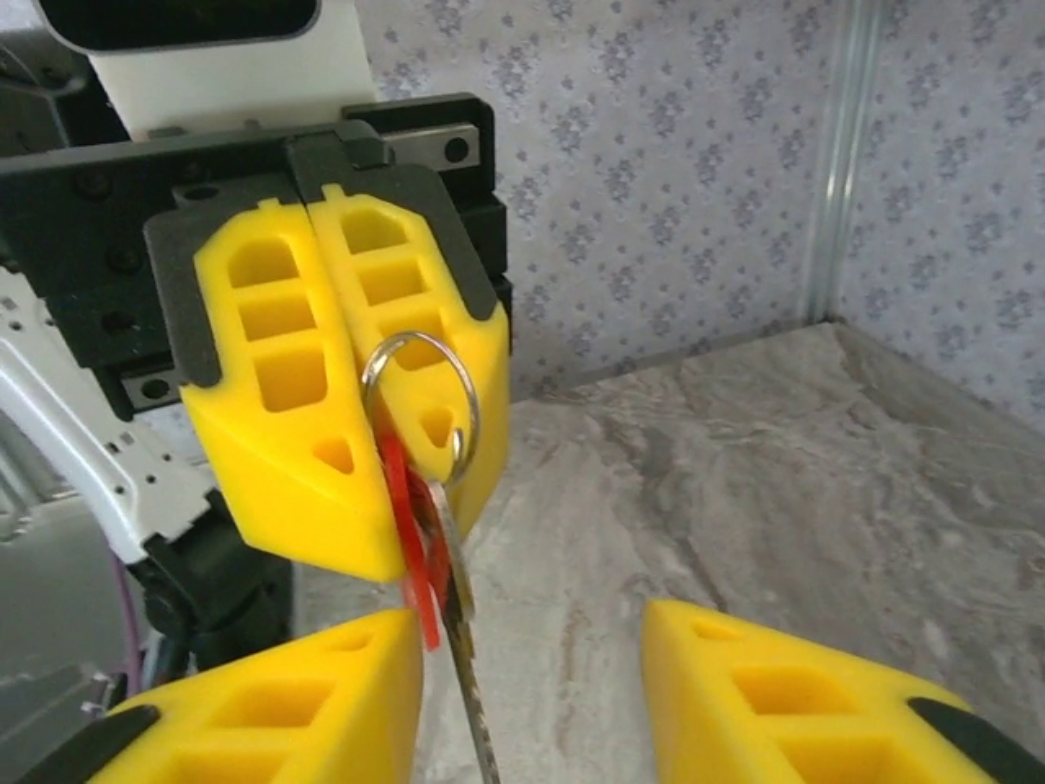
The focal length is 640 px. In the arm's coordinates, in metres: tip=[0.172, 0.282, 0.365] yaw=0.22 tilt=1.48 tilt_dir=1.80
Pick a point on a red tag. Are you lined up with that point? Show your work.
Red tag: pixel (394, 456)
Spot straight below the gripper: below the image
Gap right in the image ≈ -0.018 m
Gap up in the image ≈ 0.011 m
Image right, in the arm's axes = (cos(yaw), sin(yaw)) = (cos(0.22), sin(0.22)) = (0.976, 0.218)
Image up, in the arm's axes = (-sin(yaw), cos(yaw)) = (-0.218, 0.976)
Move = gap right · image right + gap up · image up = -0.018 · (0.976, 0.218) + 0.011 · (-0.218, 0.976) = (-0.020, 0.007) m
New position = tip + move = (0.172, 0.282) + (-0.020, 0.007) = (0.152, 0.289) m
Distance to move = √((-0.020)² + 0.007²) = 0.021 m
Lined up (within 0.02 m)? 0.021 ≥ 0.02, so no
